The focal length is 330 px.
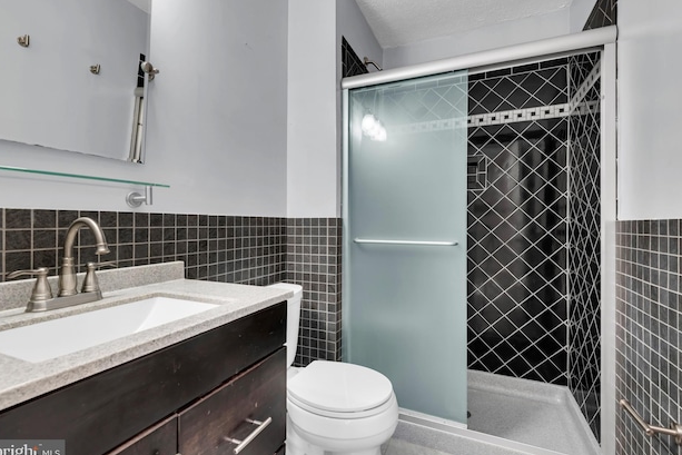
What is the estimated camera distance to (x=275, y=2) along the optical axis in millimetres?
1884

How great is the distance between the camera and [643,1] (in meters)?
1.18

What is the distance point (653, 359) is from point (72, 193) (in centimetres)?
189

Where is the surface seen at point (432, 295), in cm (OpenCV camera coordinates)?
(48, 35, 173)

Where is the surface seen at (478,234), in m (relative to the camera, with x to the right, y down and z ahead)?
(0.98, 0.05, 2.34)

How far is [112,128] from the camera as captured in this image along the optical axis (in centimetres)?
109

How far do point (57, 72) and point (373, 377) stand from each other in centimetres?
151

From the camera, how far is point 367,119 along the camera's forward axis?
1890 millimetres

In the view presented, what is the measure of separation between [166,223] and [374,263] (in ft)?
3.51

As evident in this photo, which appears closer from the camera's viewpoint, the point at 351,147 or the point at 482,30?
the point at 351,147

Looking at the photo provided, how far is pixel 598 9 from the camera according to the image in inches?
64.4

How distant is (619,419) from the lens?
136 cm

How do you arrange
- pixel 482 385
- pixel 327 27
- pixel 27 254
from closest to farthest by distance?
pixel 27 254 < pixel 327 27 < pixel 482 385

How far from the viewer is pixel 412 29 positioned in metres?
2.40

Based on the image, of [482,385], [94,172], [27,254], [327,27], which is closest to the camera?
[27,254]

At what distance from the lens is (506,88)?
7.53 feet

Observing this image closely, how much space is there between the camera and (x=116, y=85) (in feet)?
3.62

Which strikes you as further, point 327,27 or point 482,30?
point 482,30

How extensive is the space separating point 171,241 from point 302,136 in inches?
39.0

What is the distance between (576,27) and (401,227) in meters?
1.64

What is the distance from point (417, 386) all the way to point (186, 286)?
1289 mm

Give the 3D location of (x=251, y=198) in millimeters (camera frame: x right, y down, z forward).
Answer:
(-451, -146, 1695)

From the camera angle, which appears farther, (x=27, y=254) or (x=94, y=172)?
(x=94, y=172)
